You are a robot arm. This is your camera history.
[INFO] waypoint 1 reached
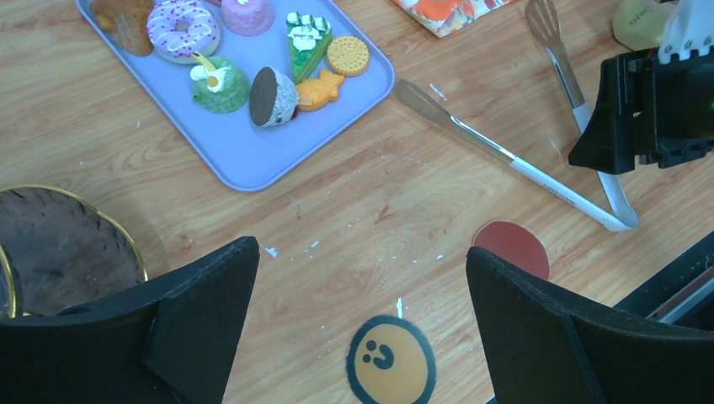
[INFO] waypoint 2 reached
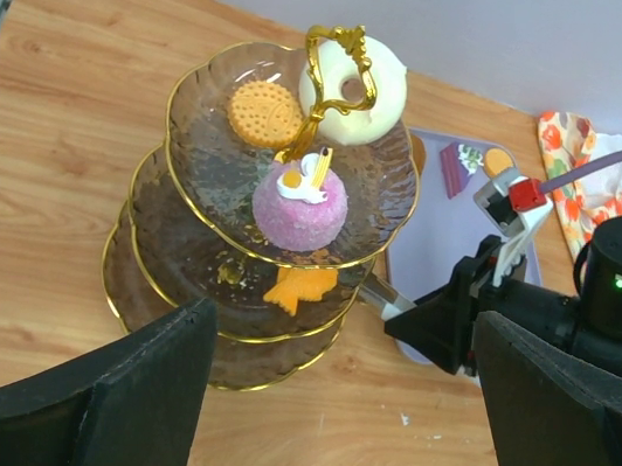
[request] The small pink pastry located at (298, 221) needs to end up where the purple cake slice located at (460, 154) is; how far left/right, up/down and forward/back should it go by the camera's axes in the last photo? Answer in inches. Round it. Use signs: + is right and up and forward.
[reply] +7, +4, +14
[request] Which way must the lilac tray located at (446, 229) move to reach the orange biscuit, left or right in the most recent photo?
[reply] left
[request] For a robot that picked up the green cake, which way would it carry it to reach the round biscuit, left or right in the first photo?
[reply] right
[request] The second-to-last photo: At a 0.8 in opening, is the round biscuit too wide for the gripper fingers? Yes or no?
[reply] Yes
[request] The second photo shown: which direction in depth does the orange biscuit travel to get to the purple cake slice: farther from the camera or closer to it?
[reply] farther
